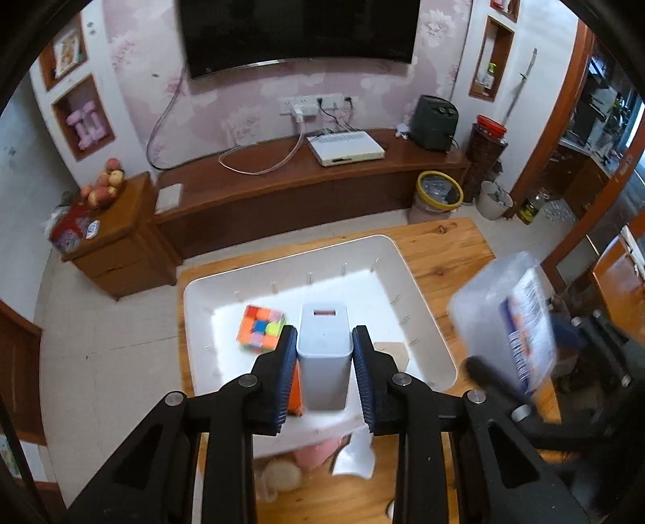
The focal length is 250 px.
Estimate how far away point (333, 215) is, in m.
1.294
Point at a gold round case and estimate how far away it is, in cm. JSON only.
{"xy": [282, 476], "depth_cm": 24.0}
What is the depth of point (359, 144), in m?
1.095
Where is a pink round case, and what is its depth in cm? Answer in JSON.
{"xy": [319, 454], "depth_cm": 26.2}
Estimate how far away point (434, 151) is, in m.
1.188
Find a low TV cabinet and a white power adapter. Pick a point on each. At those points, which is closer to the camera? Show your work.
Low TV cabinet: pixel (306, 181), depth ≈ 101.4 cm
White power adapter: pixel (325, 359), depth ≈ 10.6 cm
Comparison: 10.6 < 101.4
Closer: white power adapter
